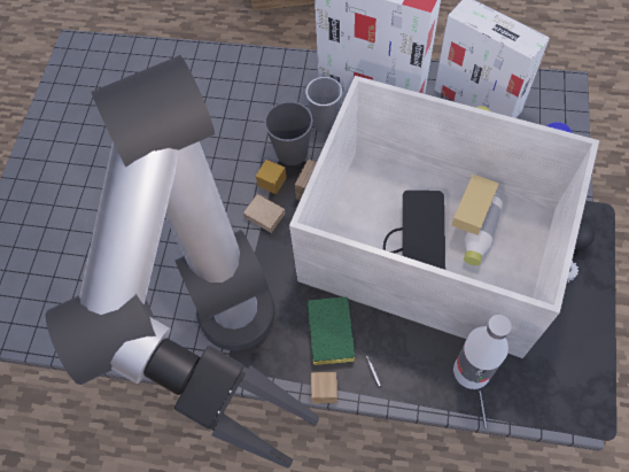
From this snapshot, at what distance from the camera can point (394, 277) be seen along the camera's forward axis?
3.512ft

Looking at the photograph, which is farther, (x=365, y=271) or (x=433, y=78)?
(x=433, y=78)

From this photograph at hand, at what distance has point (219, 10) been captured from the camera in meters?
2.65

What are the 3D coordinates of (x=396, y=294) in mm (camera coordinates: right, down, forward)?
(132, 94, 1127)

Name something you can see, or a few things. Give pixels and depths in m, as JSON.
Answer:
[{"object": "block", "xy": [474, 204], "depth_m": 1.208}, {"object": "cube", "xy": [324, 387], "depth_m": 1.117}, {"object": "bottle", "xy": [482, 353], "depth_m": 1.011}, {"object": "cup", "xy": [289, 126], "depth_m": 1.341}]

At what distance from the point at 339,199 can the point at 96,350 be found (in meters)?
0.61

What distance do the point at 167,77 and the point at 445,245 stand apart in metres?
0.66

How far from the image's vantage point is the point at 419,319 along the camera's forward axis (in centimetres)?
118.8

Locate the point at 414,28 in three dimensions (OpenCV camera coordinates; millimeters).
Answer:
(166, -342, 1141)

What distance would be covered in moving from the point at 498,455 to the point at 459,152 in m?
1.03

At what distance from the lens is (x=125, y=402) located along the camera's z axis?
2.00m

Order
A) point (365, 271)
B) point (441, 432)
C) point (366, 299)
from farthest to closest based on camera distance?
point (441, 432), point (366, 299), point (365, 271)

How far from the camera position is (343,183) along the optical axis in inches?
52.13

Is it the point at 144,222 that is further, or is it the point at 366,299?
the point at 366,299

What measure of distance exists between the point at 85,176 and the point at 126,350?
2.062 ft

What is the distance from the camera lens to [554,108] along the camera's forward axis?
1386mm

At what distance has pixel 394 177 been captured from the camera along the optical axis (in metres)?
1.33

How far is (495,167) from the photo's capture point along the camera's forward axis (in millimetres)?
1234
